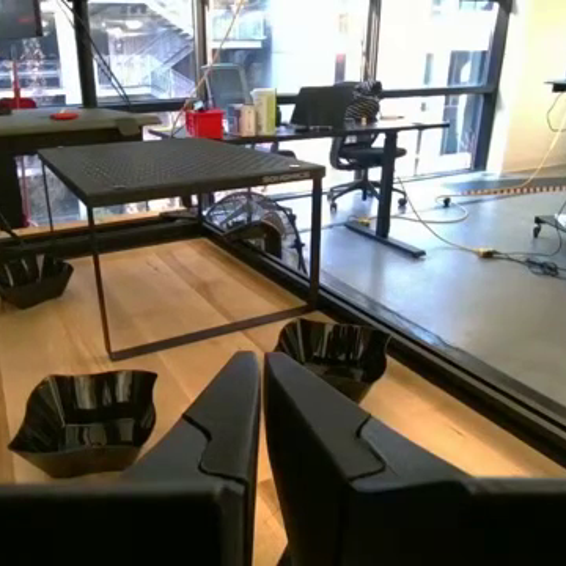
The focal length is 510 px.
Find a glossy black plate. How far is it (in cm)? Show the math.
Location: (87, 426)
Edges: (19, 429), (154, 419)
Apparent size = √((154 − 19)² + (429 − 419)²) = 135 px
True size ≈ 9.0 cm
Distance from the camera = focal length × true size ÷ apparent size = 510 × 9.0 ÷ 135 = 34.0 cm
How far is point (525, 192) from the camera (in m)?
4.371
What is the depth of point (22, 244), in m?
0.736
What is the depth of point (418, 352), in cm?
42.4
